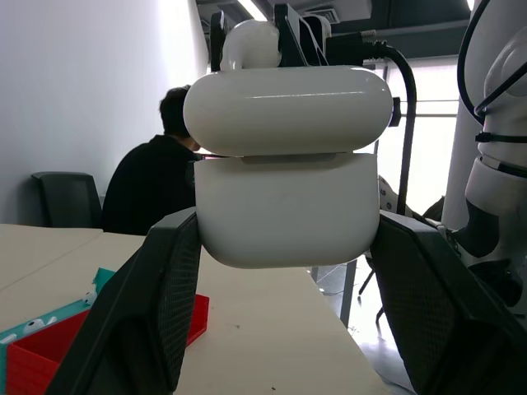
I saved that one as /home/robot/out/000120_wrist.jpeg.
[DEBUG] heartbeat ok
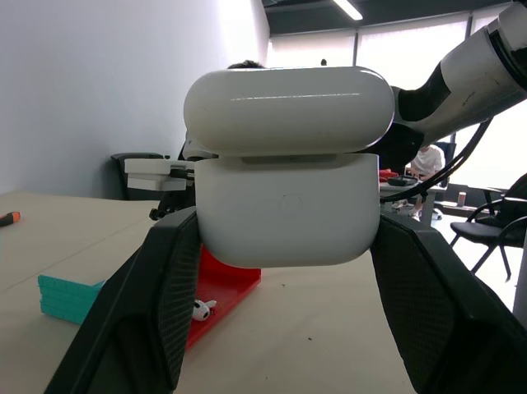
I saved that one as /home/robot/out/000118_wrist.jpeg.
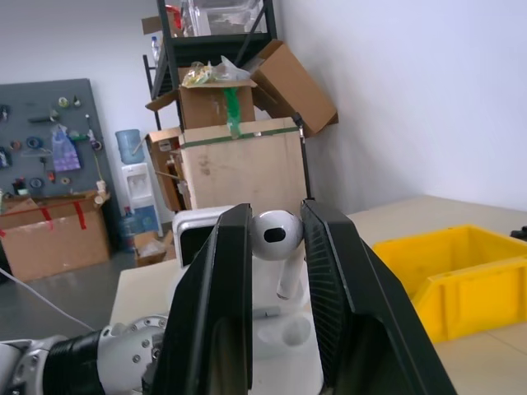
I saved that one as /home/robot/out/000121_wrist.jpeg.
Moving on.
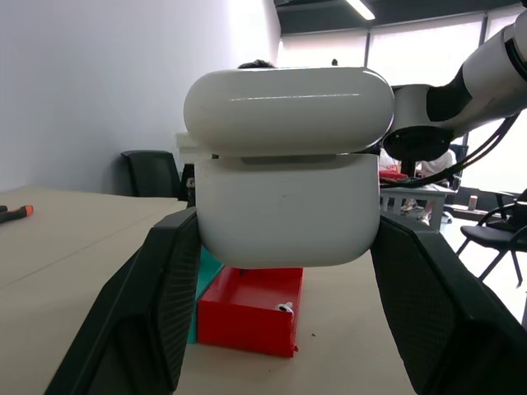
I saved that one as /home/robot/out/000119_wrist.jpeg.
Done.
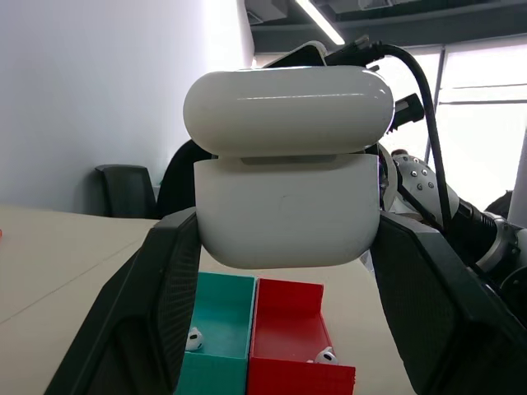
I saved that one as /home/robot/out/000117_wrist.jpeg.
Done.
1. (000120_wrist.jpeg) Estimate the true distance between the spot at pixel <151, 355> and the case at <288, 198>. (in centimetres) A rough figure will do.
5
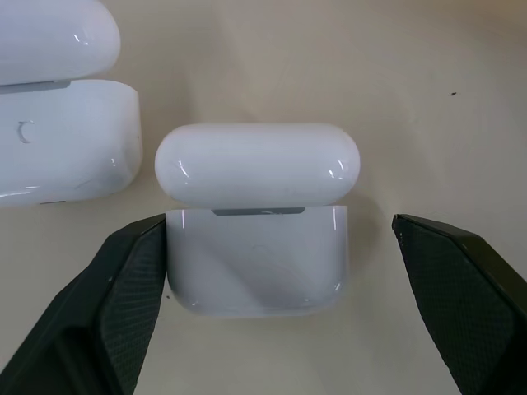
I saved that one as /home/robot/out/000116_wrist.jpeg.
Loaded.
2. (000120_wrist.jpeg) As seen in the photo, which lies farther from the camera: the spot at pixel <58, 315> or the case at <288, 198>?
spot at pixel <58, 315>
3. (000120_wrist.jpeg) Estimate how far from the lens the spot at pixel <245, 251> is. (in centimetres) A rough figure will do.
9
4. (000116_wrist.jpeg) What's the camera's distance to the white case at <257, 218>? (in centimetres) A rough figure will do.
8
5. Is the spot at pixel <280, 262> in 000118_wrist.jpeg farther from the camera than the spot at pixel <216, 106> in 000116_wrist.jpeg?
no
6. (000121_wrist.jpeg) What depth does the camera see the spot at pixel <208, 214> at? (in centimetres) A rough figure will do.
20
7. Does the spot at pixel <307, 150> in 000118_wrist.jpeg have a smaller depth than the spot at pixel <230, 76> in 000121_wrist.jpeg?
yes
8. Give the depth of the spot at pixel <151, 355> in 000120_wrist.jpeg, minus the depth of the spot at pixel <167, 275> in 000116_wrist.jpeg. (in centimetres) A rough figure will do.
-3
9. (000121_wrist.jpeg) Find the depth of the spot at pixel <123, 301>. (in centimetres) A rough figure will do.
60
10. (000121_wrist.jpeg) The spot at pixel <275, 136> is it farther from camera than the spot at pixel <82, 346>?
yes
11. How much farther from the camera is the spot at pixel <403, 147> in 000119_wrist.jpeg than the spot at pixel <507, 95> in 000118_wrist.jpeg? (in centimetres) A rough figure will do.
10
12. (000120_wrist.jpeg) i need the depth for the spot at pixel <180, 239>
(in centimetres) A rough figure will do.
8
